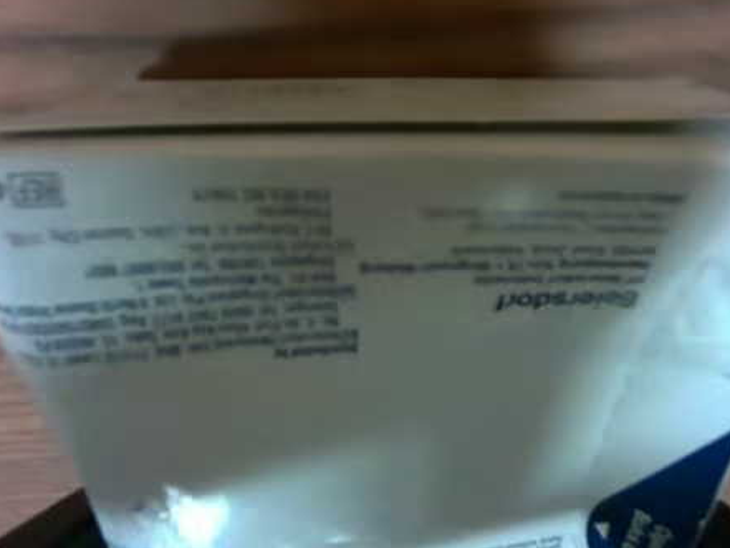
1. From the camera's point of view, is the surface at (x=634, y=252) or the surface at (x=323, y=67) farther away?
The surface at (x=323, y=67).
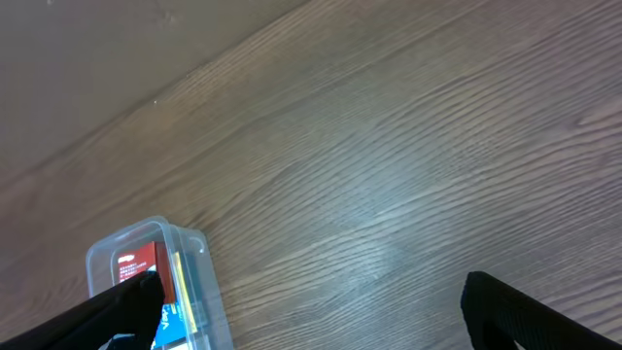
2. From the camera's point of view, is the surface at (x=553, y=60) or the surface at (x=617, y=243) farther away?
The surface at (x=553, y=60).
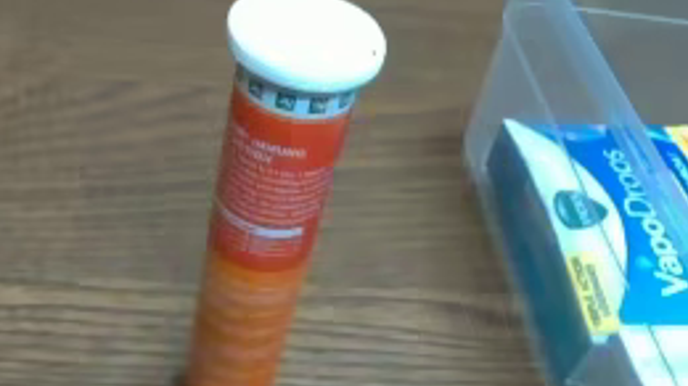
3. From the camera's point of view, is the surface at (x=11, y=77) or the surface at (x=591, y=223) farther away?
The surface at (x=11, y=77).
